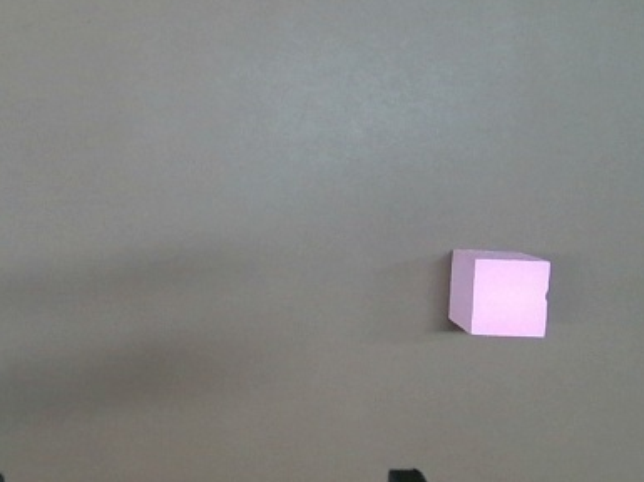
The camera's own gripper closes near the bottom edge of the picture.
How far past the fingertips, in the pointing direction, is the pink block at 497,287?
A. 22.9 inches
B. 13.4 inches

B. 13.4 inches

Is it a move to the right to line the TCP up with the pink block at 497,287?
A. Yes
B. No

A. Yes

